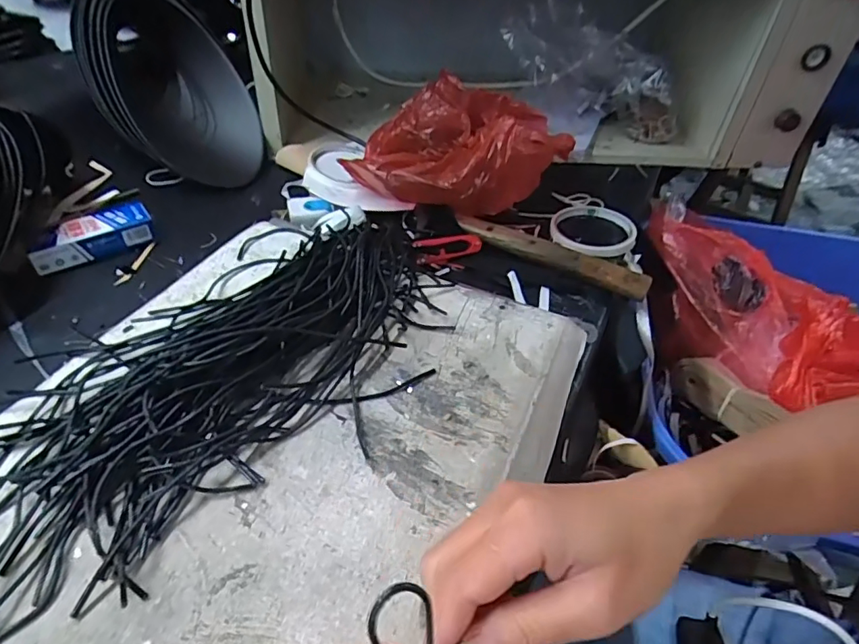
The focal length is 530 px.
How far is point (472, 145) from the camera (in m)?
0.519
